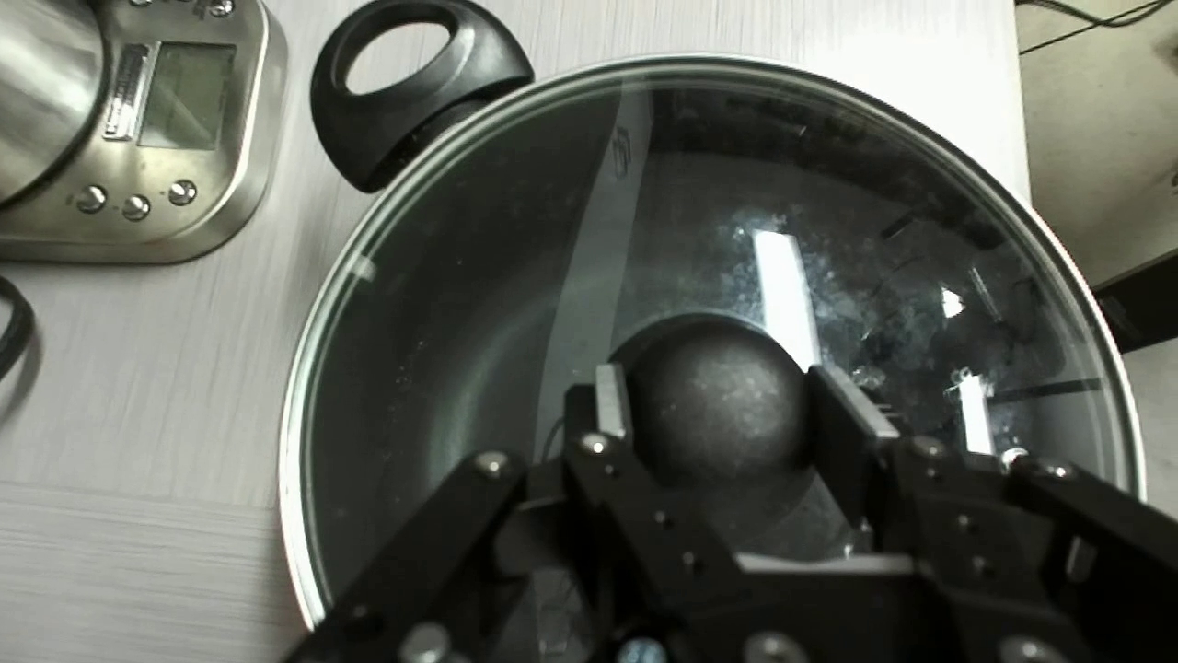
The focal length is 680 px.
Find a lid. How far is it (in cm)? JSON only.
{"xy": [668, 187], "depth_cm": 24.3}
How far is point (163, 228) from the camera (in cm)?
33.8
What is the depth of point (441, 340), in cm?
24.0
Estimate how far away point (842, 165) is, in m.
0.237
